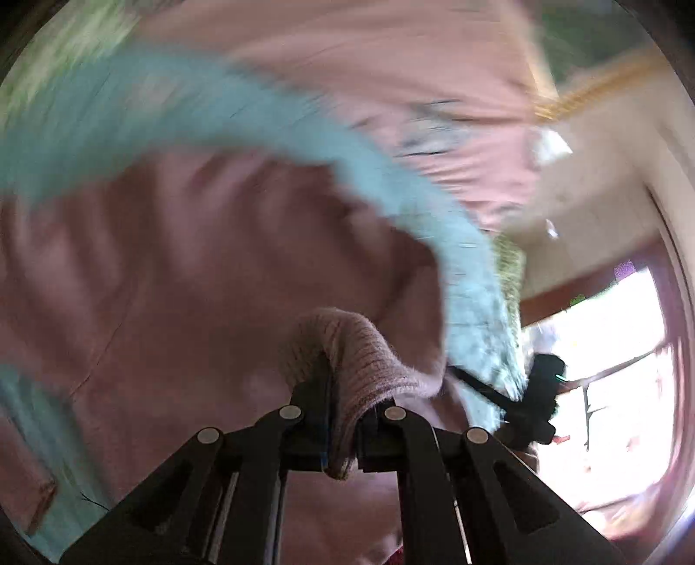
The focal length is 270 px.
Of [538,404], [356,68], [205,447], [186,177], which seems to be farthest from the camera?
[356,68]

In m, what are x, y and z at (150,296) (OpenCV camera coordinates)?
(-0.145, 0.006, 0.163)

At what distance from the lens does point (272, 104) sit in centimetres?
28.8

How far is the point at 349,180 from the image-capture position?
1.177ft

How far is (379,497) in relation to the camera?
22.1 centimetres

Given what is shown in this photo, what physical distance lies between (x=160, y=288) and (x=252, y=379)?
10.4cm

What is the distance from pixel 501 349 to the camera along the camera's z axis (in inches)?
23.88

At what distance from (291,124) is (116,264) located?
275mm

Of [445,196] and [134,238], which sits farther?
[445,196]

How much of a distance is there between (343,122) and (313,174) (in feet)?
0.600

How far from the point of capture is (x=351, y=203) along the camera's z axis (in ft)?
1.007

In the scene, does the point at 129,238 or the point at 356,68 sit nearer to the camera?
the point at 129,238

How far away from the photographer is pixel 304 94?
1.069 ft

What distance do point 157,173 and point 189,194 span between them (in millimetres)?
36

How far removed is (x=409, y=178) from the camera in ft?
1.637

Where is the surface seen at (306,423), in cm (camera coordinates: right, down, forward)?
(-1.2, 4.1, 7.5)

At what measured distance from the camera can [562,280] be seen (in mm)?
1514
